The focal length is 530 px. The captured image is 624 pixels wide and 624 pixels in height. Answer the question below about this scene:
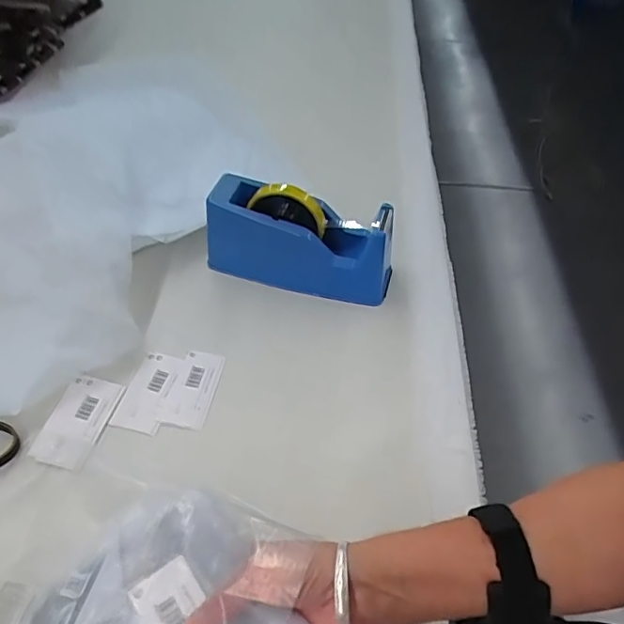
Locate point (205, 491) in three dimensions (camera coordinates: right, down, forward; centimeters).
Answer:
(-7.6, 12.8, 37.7)

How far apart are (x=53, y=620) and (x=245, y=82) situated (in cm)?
98.1

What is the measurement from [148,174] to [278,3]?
332 millimetres

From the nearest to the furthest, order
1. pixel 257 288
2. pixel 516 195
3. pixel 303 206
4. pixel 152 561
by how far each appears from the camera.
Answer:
pixel 152 561 → pixel 303 206 → pixel 257 288 → pixel 516 195

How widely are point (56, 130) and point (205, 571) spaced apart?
51.9 centimetres

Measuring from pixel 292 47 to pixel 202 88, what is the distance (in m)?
0.299

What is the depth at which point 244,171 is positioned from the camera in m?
1.395

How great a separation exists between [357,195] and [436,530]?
1.202 meters

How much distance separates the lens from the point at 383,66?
2.912 feet

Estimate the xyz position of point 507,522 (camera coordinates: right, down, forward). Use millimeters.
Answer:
(119, 128, 324)

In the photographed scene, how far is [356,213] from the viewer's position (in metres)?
1.521

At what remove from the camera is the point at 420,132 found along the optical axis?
44.09 inches

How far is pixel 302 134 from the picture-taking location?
1.242 meters

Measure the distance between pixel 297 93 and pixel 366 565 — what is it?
0.960 m

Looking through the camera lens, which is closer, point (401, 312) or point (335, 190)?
point (401, 312)

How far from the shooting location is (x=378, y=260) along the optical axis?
548 mm

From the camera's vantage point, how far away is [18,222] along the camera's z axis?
1.743ft

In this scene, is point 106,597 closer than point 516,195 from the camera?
Yes

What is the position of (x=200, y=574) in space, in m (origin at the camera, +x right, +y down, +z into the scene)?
(-0.074, 0.175, 0.355)

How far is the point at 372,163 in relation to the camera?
1.295m

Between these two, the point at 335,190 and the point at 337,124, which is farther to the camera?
the point at 335,190

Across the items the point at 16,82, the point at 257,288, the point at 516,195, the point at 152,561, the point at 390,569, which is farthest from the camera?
the point at 516,195

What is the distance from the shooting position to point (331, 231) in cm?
56.1
